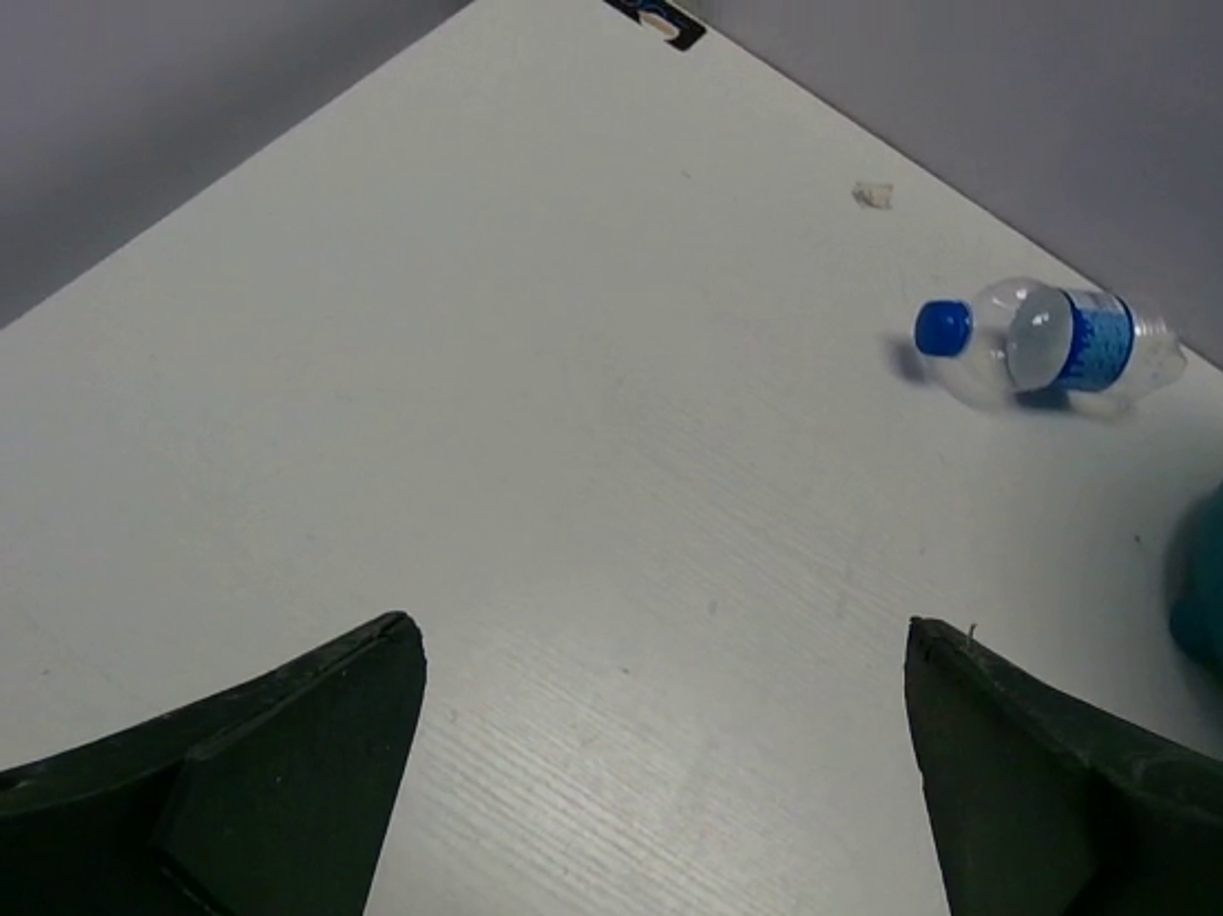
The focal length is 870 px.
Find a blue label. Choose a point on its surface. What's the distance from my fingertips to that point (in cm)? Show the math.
Where the fingertips would meet: at (659, 637), depth ≈ 14.9 cm
Blue label: at (1102, 326), depth ≈ 46.7 cm
Forward = object depth - fingertip depth = 46.7 - 14.9 = 31.8 cm
Right of the fingertips ≈ 22.8 cm
Down from the fingertips ≈ -13.2 cm
Distance = sqrt(forward^2 + right^2 + down^2) = sqrt(31.8^2 + 22.8^2 + (-13.2)^2) = 41.3 cm
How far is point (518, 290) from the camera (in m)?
0.45
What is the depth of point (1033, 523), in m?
0.47
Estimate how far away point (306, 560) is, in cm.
36.2
